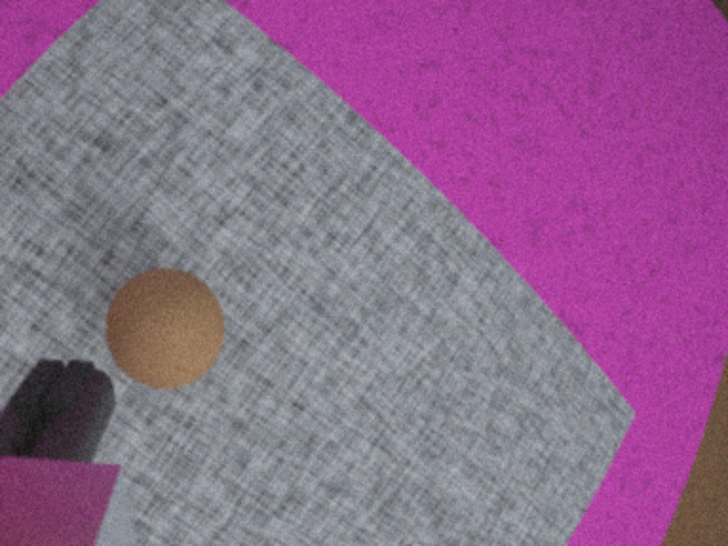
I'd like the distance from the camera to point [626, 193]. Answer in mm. 342
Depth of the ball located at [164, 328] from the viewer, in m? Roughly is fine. 0.17
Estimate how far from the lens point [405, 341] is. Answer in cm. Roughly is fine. 26
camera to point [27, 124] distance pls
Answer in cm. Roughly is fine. 20
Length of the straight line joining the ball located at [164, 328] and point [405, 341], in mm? 120
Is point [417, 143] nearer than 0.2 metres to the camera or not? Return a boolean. False
